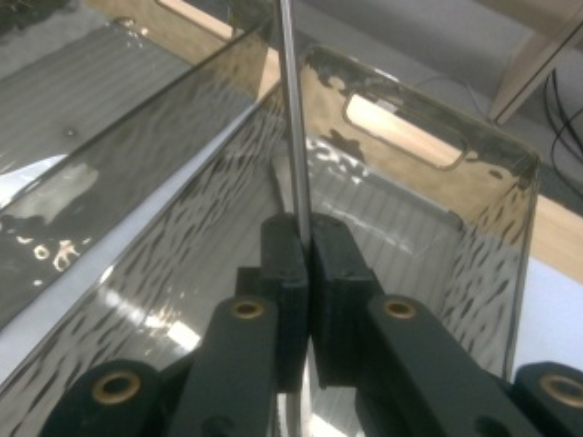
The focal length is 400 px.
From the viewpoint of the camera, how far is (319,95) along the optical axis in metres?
0.279

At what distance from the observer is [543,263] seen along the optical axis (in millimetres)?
314

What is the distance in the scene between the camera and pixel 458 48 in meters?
1.713

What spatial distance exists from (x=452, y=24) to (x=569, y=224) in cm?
163.8

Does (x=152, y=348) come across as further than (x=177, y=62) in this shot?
No

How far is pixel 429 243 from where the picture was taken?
11.16 inches

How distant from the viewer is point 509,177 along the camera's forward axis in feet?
0.851

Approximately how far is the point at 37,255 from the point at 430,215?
0.826 feet

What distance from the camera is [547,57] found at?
4.298 ft

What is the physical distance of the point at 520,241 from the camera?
0.207 metres

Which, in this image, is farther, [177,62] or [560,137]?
[560,137]

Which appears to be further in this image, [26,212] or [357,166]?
[357,166]

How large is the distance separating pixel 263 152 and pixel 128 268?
0.437 ft

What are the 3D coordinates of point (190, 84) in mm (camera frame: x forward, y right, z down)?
(219, -57, -75)

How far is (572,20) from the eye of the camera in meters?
1.198

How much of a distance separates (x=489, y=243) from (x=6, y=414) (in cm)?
24.4

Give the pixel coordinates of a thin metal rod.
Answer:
[292,110]

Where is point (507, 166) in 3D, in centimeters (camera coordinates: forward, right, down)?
(25.7, 13.5, -3.3)
